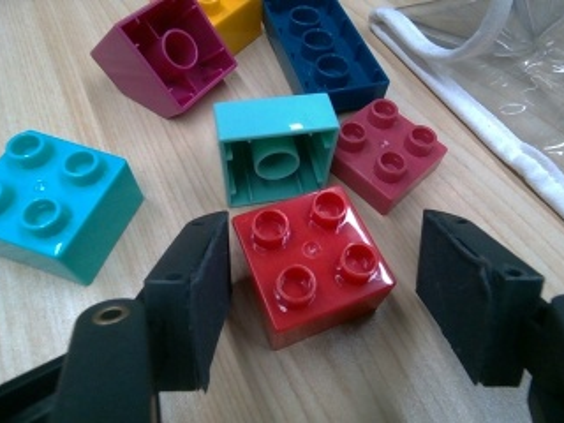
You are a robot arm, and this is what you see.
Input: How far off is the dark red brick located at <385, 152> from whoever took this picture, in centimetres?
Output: 11.8 centimetres
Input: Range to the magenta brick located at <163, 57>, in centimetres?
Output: 12.7 centimetres
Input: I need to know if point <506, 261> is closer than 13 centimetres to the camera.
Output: Yes
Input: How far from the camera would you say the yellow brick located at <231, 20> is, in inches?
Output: 5.7 inches
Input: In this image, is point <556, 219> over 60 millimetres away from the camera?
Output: Yes
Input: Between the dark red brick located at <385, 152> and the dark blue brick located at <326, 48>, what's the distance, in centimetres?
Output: 5.4 centimetres
